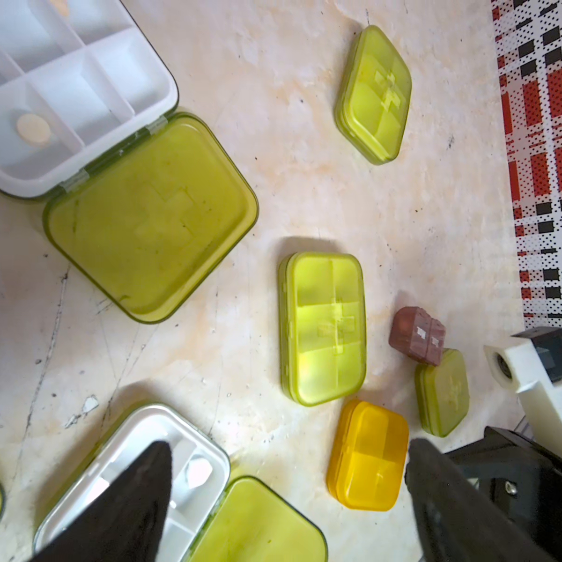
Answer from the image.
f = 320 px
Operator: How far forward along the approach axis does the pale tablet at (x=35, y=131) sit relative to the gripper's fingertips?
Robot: around 7.8 centimeters
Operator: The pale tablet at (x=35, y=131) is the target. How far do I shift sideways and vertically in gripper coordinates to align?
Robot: left by 10.3 centimeters / up by 8.0 centimeters
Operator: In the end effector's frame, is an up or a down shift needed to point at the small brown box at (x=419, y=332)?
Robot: down
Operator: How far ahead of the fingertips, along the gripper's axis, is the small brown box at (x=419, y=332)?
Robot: around 17.1 centimeters
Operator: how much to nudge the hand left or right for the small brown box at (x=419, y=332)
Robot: right by 12.0 centimeters
